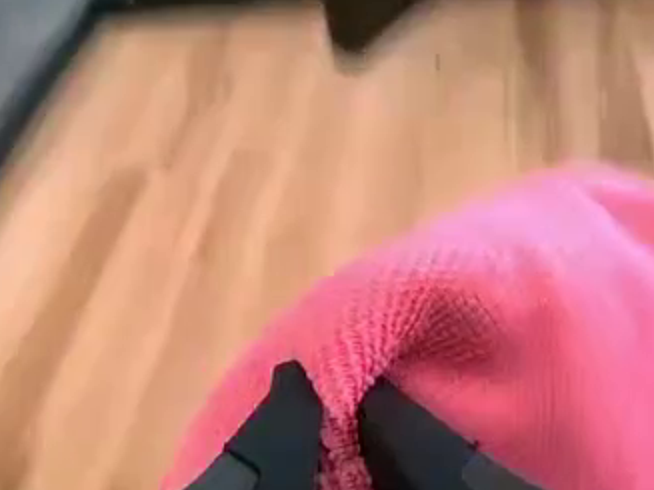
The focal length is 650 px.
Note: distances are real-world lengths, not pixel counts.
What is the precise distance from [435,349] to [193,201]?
340 millimetres

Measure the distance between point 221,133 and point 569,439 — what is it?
1.300 feet

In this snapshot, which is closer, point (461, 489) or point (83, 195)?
point (461, 489)

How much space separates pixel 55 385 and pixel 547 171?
0.310 metres

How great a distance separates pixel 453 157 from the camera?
16.63 inches

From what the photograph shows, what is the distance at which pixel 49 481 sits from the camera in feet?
0.980

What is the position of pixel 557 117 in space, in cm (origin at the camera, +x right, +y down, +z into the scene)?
(14.7, -8.1, 43.5)

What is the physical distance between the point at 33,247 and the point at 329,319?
37.3 cm

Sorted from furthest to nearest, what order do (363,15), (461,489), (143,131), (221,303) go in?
1. (143,131)
2. (221,303)
3. (363,15)
4. (461,489)

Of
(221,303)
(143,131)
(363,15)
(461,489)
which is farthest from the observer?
(143,131)

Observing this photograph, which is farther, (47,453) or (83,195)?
(83,195)

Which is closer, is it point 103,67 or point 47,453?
point 47,453

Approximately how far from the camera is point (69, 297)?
38.2cm

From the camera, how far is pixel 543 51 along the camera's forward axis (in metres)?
0.486

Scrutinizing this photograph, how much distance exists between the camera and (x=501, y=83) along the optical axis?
1.535 feet

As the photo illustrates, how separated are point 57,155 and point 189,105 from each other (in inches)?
4.26

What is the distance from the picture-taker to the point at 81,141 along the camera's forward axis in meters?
0.493

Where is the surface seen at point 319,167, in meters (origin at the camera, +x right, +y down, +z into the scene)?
(-0.006, -0.051, 0.433)

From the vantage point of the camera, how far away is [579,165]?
1.320 ft

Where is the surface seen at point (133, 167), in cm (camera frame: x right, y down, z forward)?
(-14.0, -5.6, 46.0)

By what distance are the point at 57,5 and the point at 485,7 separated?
255.9 cm

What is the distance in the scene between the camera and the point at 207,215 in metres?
0.416

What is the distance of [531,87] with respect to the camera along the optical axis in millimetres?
460
